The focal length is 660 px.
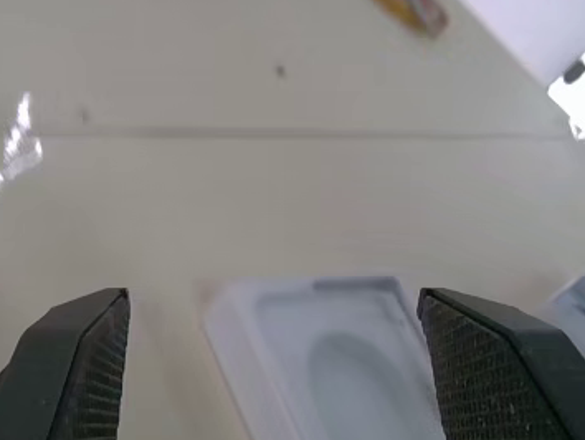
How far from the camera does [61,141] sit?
0.807 feet

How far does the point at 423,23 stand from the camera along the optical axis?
0.597 meters

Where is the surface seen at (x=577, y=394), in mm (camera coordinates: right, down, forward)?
(29, 18, 70)

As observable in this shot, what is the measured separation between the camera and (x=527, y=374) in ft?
0.241

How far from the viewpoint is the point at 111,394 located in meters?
0.086

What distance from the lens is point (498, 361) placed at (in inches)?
3.15

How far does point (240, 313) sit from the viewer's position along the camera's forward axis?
23.5 cm

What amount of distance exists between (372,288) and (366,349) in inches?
1.53

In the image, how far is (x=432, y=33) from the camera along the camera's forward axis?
2.026ft

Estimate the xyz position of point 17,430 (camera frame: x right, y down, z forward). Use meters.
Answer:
(-0.027, 0.021, 0.061)

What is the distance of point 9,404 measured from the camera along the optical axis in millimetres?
64

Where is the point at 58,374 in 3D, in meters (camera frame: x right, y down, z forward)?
(-0.025, 0.017, 0.068)

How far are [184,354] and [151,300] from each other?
0.022 meters

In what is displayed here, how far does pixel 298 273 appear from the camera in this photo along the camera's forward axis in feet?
0.901
